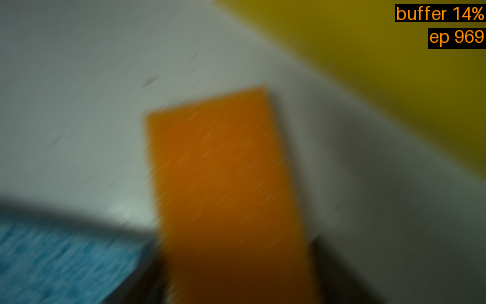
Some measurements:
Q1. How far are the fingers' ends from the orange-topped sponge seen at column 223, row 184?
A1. The Euclidean distance from the gripper fingertips to the orange-topped sponge seen at column 223, row 184 is 3.6 centimetres.

